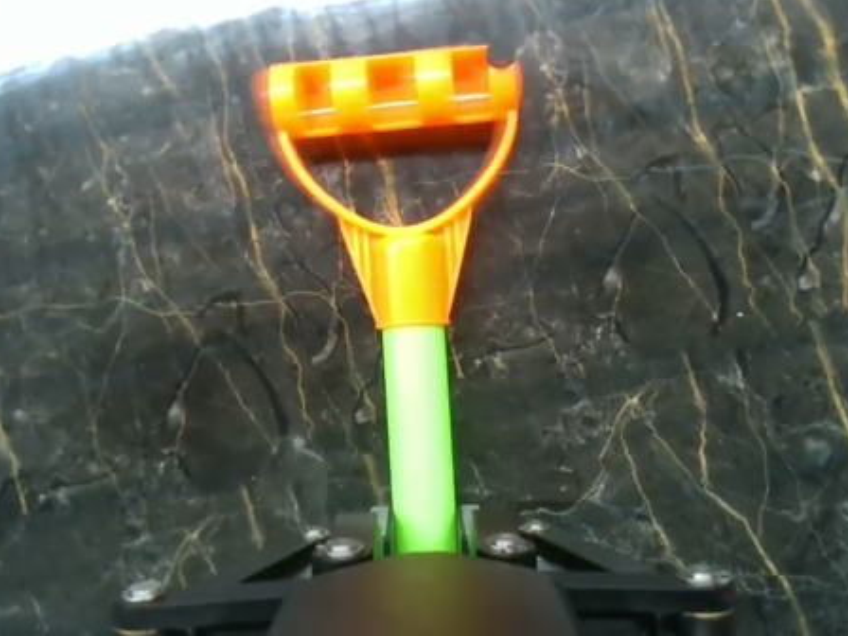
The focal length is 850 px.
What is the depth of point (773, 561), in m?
0.265
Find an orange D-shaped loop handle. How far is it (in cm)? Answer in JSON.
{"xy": [430, 88], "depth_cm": 23.6}
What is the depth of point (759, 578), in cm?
26.5
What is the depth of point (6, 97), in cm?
28.2
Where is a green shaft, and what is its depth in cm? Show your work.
Pixel: (423, 506)
Edges: (389, 442), (451, 438)
Apparent size = sqrt((451 - 389)**2 + (442 - 438)**2) = 62 px
Real size ~ 1.5 cm
Depth = focal length * real size / apparent size = 850 * 1.5 / 62 = 20.6 cm
